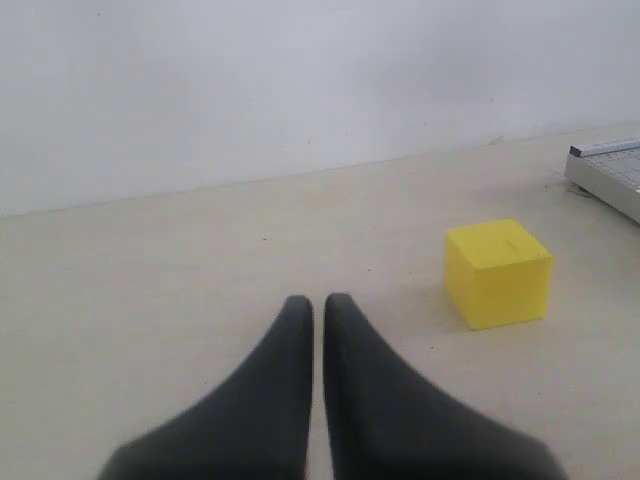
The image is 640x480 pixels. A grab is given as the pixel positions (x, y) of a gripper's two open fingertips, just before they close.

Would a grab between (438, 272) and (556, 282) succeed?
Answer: Yes

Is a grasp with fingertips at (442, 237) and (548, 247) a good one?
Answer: No

